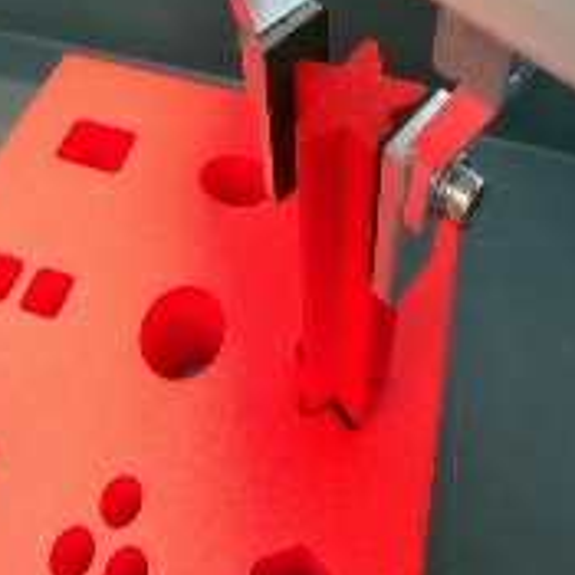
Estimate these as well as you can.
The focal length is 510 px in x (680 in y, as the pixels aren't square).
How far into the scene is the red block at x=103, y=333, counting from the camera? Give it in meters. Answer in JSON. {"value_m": 0.217}
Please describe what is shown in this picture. A metal gripper holds a red star-shaped peg upright at a red board that has holes of various shapes.
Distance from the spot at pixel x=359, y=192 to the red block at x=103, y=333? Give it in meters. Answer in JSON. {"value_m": 0.135}
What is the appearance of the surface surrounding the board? A dark grey, smooth surface.
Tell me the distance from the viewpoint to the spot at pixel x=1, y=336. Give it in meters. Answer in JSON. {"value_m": 0.217}
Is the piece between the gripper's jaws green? No, it is red.
